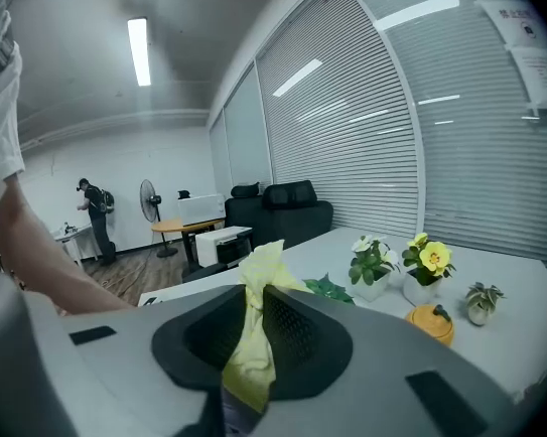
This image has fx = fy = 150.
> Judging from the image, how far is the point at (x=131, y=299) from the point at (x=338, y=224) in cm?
219.0 cm
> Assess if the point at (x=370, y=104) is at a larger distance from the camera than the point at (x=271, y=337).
Yep
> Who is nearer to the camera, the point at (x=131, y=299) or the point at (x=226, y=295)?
The point at (x=226, y=295)
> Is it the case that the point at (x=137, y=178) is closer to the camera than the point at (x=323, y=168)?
Nope
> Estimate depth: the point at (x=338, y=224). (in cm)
92.6 cm
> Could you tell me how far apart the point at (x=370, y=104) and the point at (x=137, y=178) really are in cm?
379.6 cm
